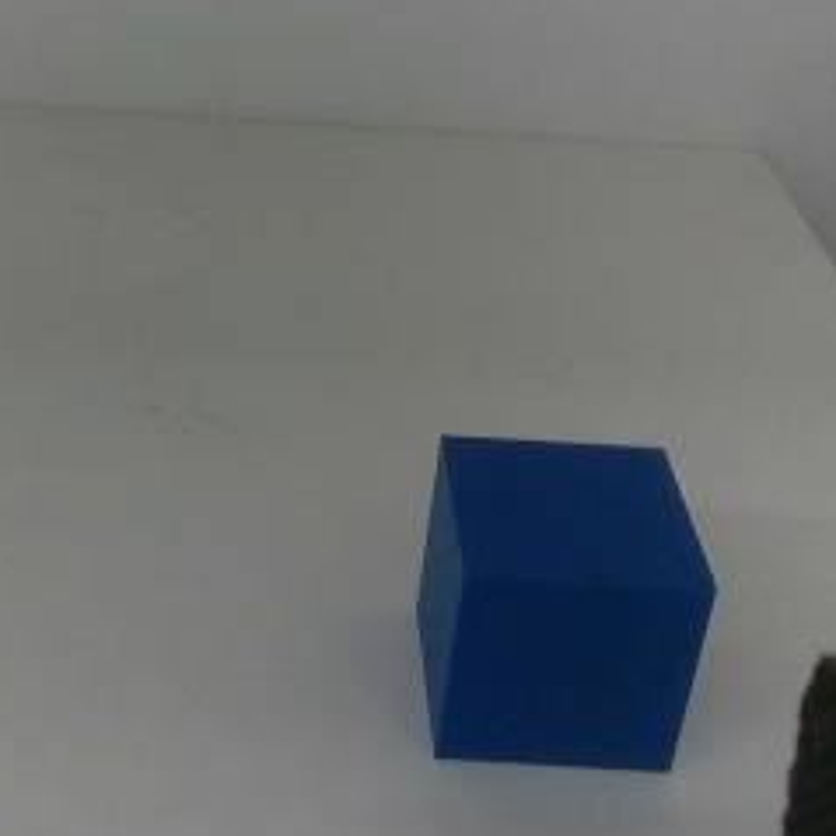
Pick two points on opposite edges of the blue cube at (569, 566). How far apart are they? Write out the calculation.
Physical size: about 6.9 cm
Edges: (557, 763), (577, 445)
Size in pixels = sqrt((577 - 557)^2 + (763 - 445)^2) = 319 px
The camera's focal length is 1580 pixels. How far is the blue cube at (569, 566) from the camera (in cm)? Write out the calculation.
Depth = focal length * physical size / size in pixels = 1580 * 6.9 / 319 = 34.2 cm
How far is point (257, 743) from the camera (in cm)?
34.6
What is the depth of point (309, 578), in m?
0.396
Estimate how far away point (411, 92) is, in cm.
65.0
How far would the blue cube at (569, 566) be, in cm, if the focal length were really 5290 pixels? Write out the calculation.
Depth = focal length * physical size / size in pixels = 5290 * 6.9 / 319 = 114.4 cm
